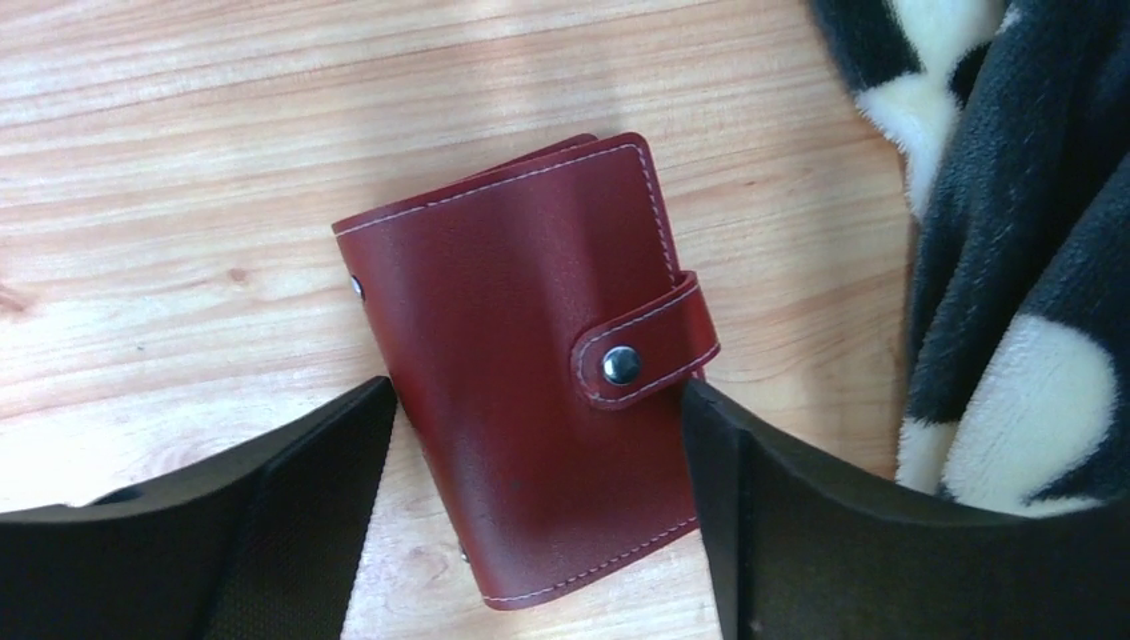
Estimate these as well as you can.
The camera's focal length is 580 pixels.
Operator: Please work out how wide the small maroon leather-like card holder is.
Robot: ~7.5cm
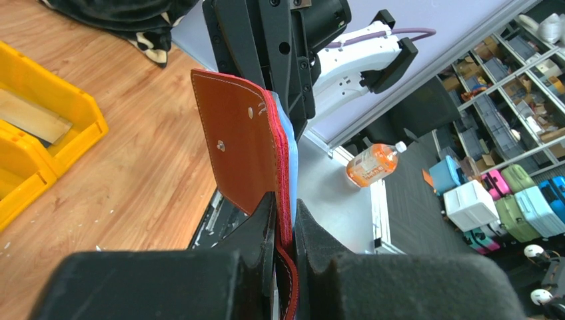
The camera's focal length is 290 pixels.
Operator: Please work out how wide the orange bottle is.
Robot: ~10.4cm
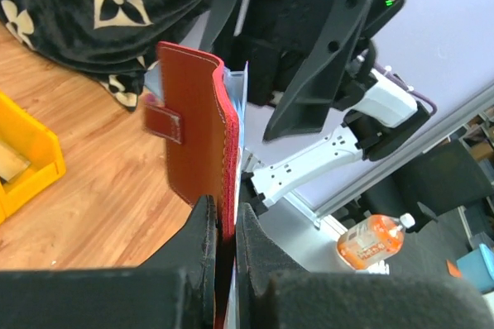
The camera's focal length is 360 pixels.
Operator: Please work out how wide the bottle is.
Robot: ~10.7cm
